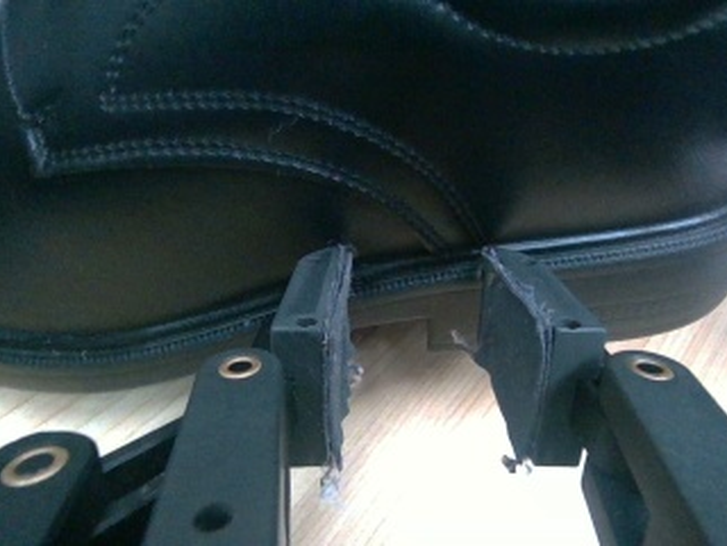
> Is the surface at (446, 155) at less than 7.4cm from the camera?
no
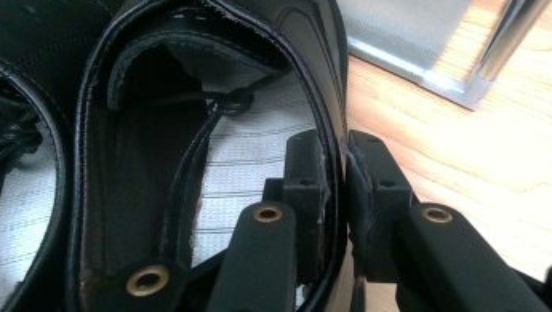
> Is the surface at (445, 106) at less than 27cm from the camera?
yes
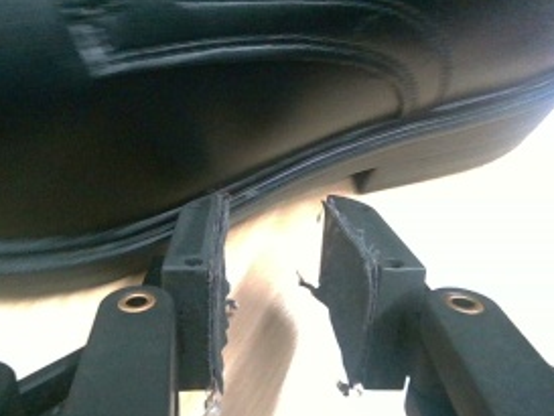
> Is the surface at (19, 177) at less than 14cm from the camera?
yes
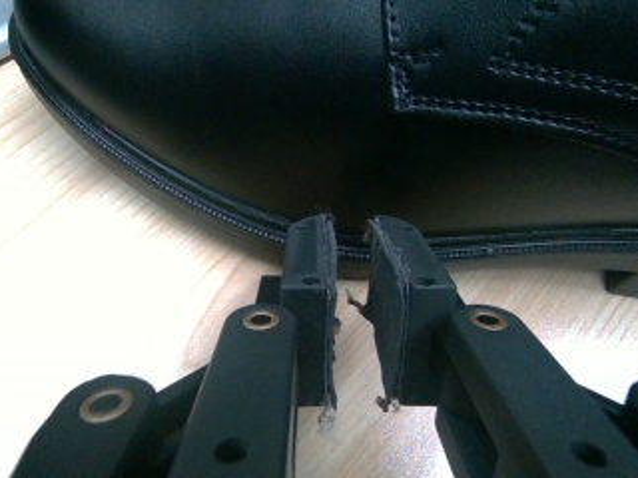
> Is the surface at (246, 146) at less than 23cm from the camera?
yes
